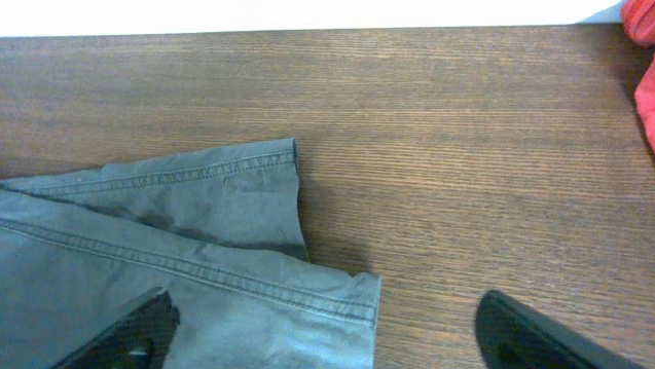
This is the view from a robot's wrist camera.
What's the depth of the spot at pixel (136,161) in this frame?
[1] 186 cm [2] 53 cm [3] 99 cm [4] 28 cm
[4] 28 cm
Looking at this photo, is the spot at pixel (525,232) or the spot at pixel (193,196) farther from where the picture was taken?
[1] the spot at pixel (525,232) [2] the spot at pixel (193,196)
[2] the spot at pixel (193,196)
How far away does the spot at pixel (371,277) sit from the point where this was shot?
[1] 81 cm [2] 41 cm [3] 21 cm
[3] 21 cm
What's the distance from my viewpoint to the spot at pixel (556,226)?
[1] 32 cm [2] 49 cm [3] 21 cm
[3] 21 cm
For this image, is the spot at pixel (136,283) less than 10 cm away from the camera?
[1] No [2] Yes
[1] No
